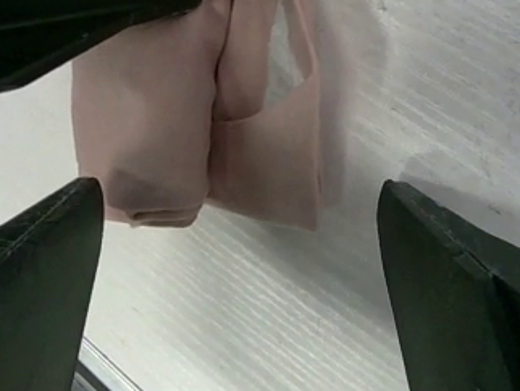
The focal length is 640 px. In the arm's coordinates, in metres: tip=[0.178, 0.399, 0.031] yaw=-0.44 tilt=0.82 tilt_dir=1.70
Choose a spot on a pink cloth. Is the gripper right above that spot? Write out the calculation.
Pink cloth: pixel (176, 130)
Going straight down, the gripper lands at: (257, 166)
Gap right in the image ≈ -0.015 m
Gap up in the image ≈ 0.011 m
Image right, in the arm's axes = (cos(yaw), sin(yaw)) = (cos(-0.44), sin(-0.44)) = (0.905, -0.426)
Image up, in the arm's axes = (-sin(yaw), cos(yaw)) = (0.426, 0.905)
Move = gap right * image right + gap up * image up = -0.015 * (0.905, -0.426) + 0.011 * (0.426, 0.905) = (-0.009, 0.016) m
New position = tip + move = (0.178, 0.399) + (-0.009, 0.016) = (0.169, 0.415) m
Length of the move = sqrt((-0.009)^2 + 0.016^2) = 0.018 m
Lined up (within 0.02 m)? 0.018 < 0.02, so yes
